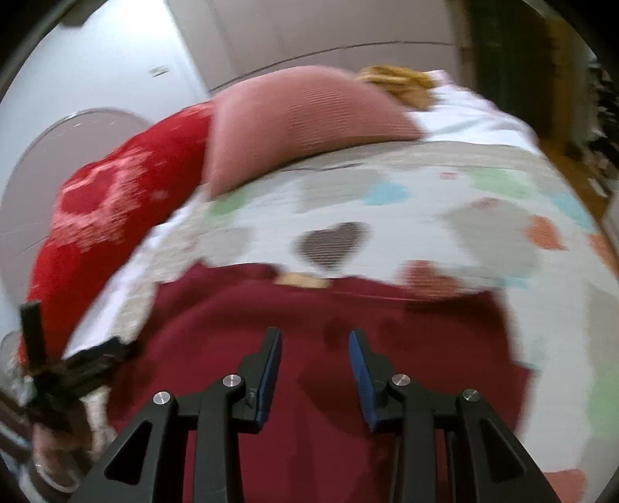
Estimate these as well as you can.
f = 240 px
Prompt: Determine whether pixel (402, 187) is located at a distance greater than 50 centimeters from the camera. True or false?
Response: false

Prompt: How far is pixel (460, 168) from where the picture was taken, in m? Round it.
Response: approx. 0.28 meters

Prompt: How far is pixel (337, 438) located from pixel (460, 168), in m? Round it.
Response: approx. 0.37 meters

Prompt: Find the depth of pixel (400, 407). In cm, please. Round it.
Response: approx. 7 centimeters

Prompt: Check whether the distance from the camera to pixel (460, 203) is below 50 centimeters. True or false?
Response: true

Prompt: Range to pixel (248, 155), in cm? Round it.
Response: approx. 34 centimeters

